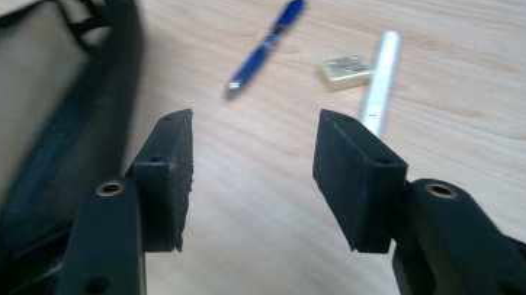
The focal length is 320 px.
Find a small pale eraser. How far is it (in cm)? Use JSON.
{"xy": [346, 71], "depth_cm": 22.6}
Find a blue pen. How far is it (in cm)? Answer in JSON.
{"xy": [288, 16], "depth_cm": 28.1}
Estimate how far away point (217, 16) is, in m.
0.306
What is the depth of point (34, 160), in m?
0.136
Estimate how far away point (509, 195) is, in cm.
17.3
